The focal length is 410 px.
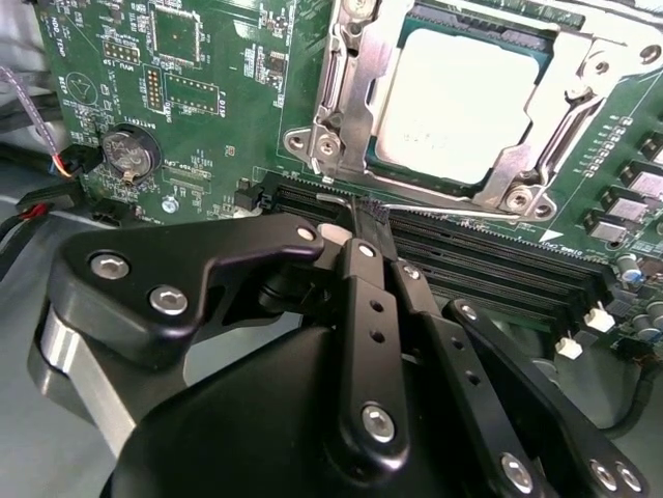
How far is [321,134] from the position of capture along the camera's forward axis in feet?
0.466

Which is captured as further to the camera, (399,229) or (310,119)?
(399,229)

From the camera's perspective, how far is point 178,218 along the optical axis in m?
0.190

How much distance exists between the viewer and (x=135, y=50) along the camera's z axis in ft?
0.461

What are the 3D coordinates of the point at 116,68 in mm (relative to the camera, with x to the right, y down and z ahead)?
(-77, -64, 147)

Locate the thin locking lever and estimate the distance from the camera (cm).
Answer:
(487, 213), 15.3 cm

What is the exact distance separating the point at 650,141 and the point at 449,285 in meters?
0.088

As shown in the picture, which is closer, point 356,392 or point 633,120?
point 356,392

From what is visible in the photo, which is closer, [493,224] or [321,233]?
[321,233]

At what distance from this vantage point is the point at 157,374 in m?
0.071

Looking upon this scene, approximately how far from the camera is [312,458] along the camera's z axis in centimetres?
6.3

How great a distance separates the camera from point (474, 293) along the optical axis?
0.180m

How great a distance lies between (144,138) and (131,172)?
0.017m

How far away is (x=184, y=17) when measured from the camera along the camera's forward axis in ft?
0.428

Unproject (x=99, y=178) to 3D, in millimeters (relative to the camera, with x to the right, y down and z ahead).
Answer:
(-104, -30, 183)

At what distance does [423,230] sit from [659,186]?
0.254ft

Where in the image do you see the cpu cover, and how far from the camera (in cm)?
(347, 104), 13.2 cm

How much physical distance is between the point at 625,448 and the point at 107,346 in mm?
191

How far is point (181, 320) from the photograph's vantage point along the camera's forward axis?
72mm
